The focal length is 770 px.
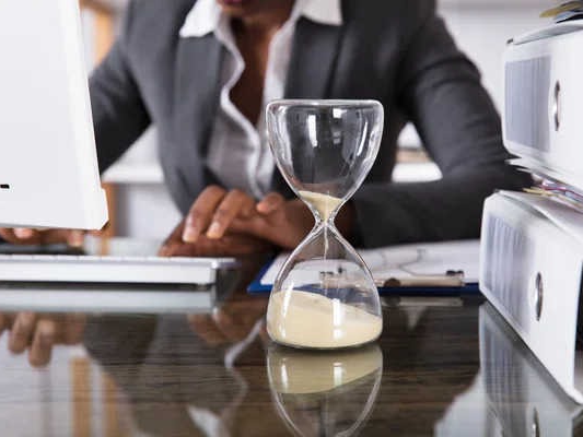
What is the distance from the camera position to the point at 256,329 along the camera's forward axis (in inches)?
25.9

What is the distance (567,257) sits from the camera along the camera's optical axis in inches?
19.2

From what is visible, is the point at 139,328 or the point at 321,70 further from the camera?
the point at 321,70

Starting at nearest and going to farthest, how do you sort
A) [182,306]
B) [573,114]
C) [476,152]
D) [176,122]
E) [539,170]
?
1. [573,114]
2. [539,170]
3. [182,306]
4. [476,152]
5. [176,122]

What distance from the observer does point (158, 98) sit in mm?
1768

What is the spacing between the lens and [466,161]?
1.40 meters

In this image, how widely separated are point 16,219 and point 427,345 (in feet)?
1.20

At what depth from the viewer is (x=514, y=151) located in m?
0.71

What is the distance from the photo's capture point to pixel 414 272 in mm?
862

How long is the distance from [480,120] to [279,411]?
3.59 feet

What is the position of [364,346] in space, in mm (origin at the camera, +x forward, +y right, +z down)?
(598, 57, 100)

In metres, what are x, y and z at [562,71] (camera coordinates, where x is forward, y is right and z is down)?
(0.51, 0.18, -0.10)

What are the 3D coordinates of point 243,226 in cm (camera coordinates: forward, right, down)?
(105, -7, 1)

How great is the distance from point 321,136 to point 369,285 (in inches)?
5.0

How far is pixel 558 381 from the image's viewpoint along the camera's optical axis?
20.0 inches

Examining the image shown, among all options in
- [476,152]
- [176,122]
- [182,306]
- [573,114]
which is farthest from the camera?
[176,122]

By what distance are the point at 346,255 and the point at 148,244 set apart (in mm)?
620

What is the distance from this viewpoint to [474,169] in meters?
1.32

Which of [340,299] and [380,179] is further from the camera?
[380,179]

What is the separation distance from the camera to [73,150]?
0.64 metres

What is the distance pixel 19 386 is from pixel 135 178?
2.70 meters

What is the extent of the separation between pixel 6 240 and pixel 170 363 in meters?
0.70

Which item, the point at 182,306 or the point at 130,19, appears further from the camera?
the point at 130,19
